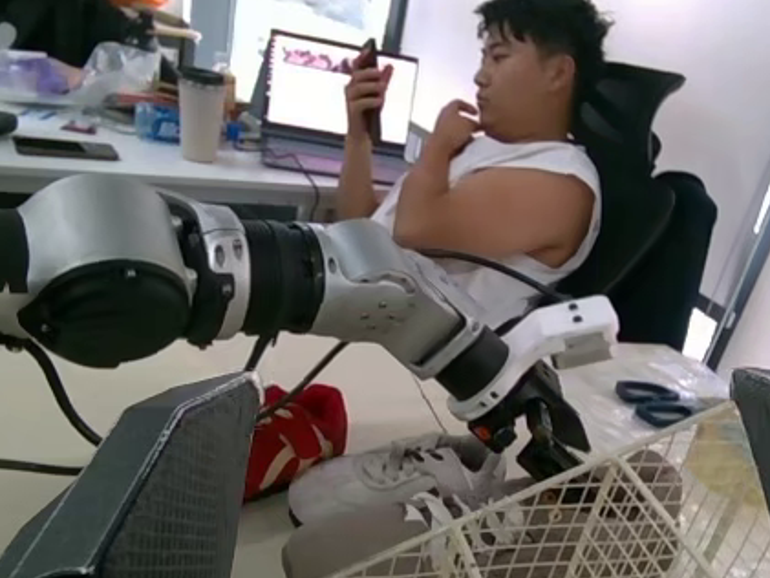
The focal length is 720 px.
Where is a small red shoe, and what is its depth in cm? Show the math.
Position in the image: (300, 434)
Opposite edges: (272, 412), (307, 468)
Apparent span = √((307 - 272)² + (468 - 412)²) = 66 px
Physical span ≈ 4.8 cm
Distance from the camera = focal length × physical span / apparent span = 720 × 4.8 / 66 = 52.4 cm
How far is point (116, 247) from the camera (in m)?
0.294
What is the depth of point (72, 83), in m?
1.381
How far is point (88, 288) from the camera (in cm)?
29.2
